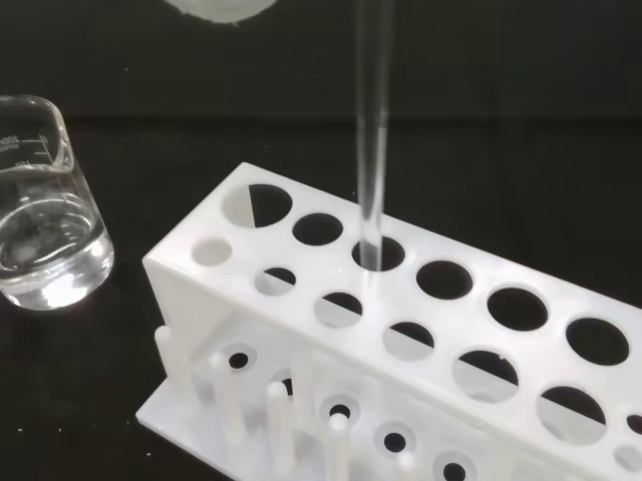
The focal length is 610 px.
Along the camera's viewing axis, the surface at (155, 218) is 38.6 cm out.
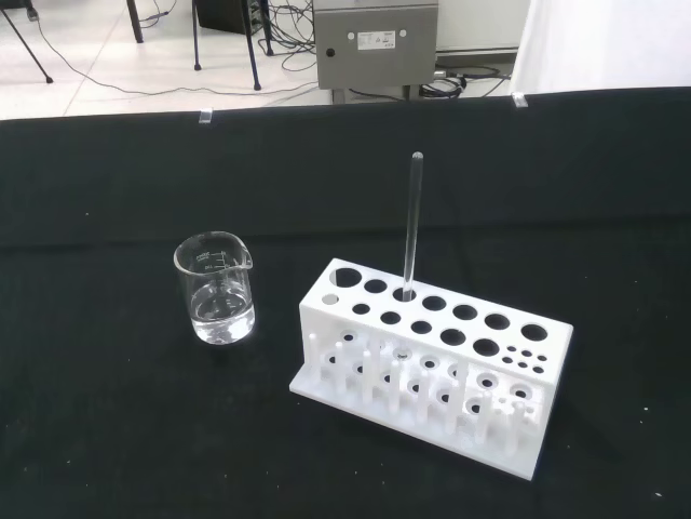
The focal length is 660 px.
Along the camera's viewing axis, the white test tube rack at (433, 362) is 58.9 cm out.
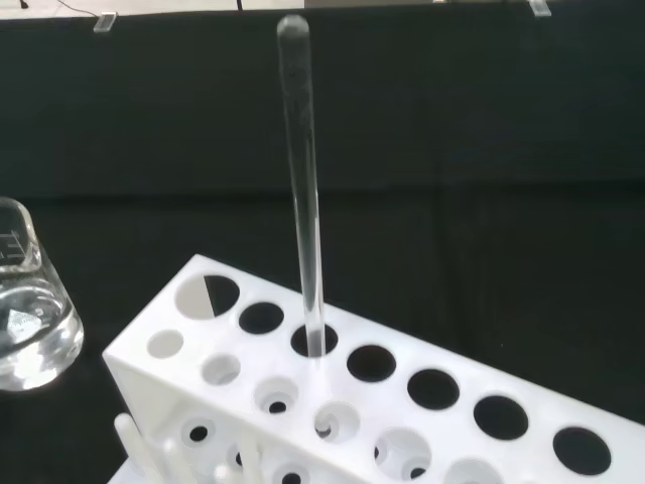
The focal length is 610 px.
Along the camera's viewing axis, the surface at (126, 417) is 27.3 cm out.
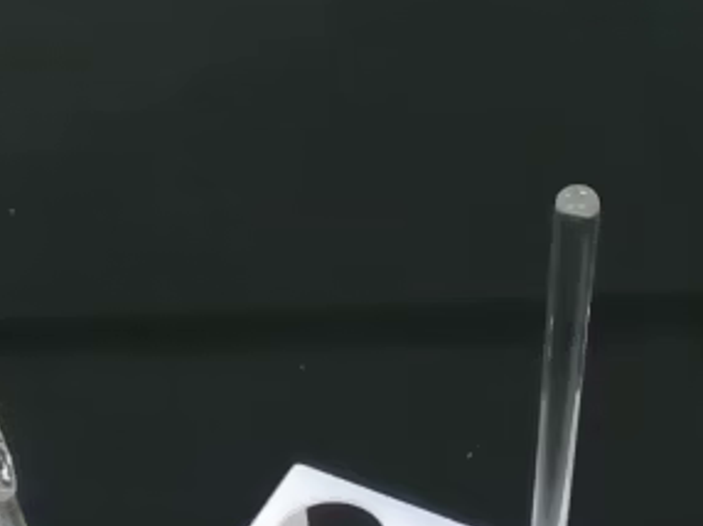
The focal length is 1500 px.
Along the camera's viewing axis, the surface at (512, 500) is 52.0 cm out.
